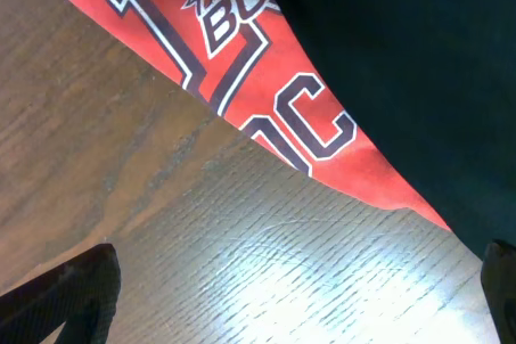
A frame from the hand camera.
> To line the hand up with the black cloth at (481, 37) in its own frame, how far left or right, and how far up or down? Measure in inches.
right 3.9 in, up 1.5 in
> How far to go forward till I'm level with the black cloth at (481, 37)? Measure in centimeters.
about 13.3 cm
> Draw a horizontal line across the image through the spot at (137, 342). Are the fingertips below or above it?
above
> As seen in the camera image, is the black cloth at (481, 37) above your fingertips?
yes
